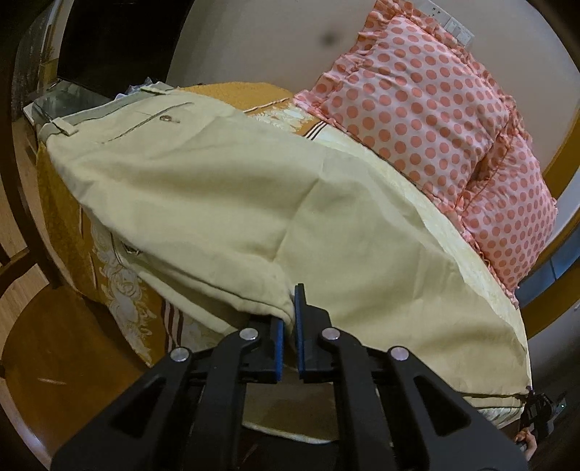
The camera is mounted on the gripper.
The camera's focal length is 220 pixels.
Operator: closer to camera: the spot at [263, 357] or the buttoned back pocket near [145, 120]?
Robot: spot at [263, 357]
Operator: Estimate how far the beige pants near [224, 195] lies from the spot at [134, 88] in the physical scene. Measure in m. Roughly is fine. Leave out the unit.
Robot: 0.63
Operator: distance camera the spot at [468, 260]
Measure in m. Roughly is fine. Leave out the unit.
Robot: 0.36
Operator: How do the spot at [401, 160] and the beige pants near [224, 195] compare, which is closer to the camera?
Robot: beige pants near [224, 195]
Operator: Quick one: depth of the spot at [336, 99], in m? Roughly is fine. Leave out the unit.
Robot: 0.44
Operator: need distance the buttoned back pocket near [145, 120] to the spot at [232, 64]
Measure in m. Roughly is fine. Leave out the unit.
Robot: 0.60
